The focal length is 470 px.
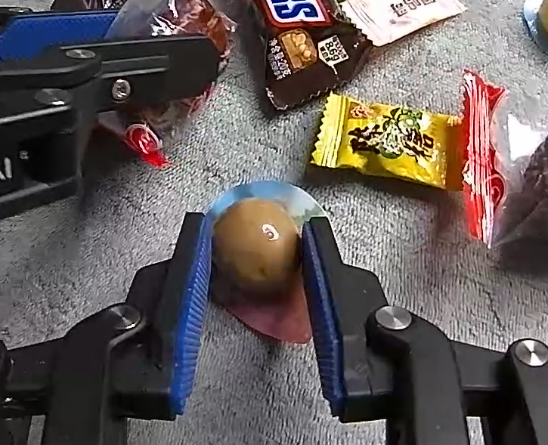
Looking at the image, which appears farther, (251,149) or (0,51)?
(251,149)

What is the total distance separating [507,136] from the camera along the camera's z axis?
137mm

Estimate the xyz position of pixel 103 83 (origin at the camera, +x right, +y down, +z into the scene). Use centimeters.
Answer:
(-3.8, -3.0, 9.5)

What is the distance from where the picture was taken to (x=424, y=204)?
13.8cm

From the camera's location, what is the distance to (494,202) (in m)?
0.12

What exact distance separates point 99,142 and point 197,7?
0.06 meters

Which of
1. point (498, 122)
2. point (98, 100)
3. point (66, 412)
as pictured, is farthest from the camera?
point (498, 122)

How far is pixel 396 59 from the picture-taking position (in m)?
0.15

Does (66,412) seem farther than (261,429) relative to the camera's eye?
No

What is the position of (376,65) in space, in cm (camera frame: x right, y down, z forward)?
(3.6, -5.4, 15.3)

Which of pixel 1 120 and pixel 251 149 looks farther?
pixel 251 149

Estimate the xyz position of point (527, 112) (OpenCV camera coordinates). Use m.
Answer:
(0.087, -0.033, 0.139)

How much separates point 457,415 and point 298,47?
12.3cm

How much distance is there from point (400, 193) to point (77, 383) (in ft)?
0.35

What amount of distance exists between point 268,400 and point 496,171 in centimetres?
9.1

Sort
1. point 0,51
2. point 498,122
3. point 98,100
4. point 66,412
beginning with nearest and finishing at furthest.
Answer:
point 66,412
point 98,100
point 0,51
point 498,122

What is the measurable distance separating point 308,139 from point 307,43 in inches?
1.27

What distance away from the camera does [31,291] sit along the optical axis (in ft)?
0.49

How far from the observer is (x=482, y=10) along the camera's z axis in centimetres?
15.2

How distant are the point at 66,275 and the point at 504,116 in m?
0.16

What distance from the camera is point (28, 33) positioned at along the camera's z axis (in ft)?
0.39

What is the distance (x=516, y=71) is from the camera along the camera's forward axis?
0.14 meters

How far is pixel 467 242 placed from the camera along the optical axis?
13.3 centimetres
